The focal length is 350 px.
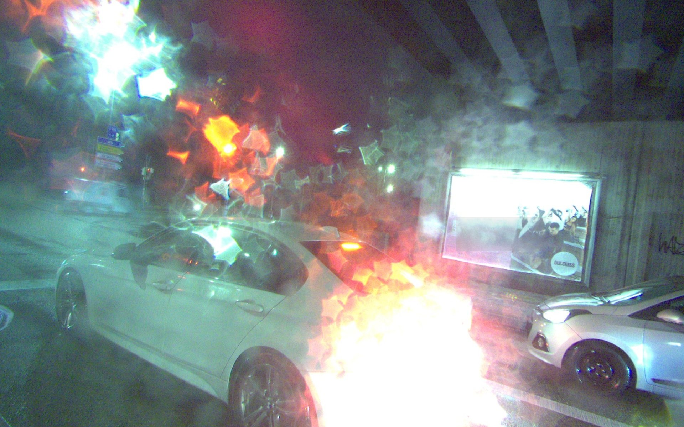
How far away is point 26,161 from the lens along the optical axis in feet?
163

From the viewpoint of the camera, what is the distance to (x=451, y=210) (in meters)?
10.7

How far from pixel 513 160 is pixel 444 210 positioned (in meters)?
2.36

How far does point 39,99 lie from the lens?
54.8 meters

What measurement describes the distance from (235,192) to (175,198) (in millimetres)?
41228

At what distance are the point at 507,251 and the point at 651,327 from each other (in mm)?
6424

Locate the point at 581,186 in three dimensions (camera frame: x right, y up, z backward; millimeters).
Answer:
(6222, 919, -9186)

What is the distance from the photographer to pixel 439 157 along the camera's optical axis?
1113 centimetres

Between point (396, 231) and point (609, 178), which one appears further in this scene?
point (396, 231)

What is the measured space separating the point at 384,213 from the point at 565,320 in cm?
1214

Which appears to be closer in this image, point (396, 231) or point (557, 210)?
point (557, 210)

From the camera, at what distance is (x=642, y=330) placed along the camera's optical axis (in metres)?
3.78

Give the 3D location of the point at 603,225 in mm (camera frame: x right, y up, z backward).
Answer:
(6648, -57, -8983)

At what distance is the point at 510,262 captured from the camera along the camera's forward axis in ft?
32.5

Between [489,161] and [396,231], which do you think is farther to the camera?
[396,231]

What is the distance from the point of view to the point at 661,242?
8429mm

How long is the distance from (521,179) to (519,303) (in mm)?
3640

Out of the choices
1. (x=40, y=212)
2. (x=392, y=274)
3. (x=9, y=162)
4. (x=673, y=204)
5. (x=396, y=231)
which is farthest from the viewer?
(x=9, y=162)

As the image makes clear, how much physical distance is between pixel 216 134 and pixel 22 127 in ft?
89.8

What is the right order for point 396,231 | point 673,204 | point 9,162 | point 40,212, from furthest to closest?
point 9,162 > point 40,212 > point 396,231 > point 673,204

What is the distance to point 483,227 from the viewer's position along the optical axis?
10.3 metres

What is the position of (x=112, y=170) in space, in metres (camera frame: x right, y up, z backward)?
(-16.31, 3.57, -24.86)

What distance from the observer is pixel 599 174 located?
8.62m
